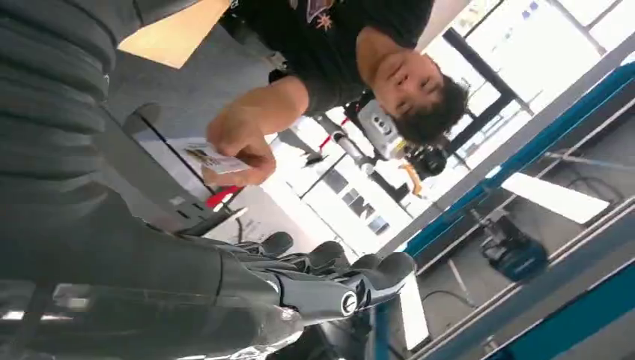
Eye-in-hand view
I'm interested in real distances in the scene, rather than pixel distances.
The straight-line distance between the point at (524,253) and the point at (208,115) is nine feet.
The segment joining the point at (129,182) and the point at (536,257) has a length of seven feet.
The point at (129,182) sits four feet from the camera.
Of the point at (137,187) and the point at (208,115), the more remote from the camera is the point at (208,115).
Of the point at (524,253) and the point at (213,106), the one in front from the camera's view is the point at (524,253).
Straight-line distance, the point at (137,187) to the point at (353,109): four feet.
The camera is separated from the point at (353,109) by six feet.
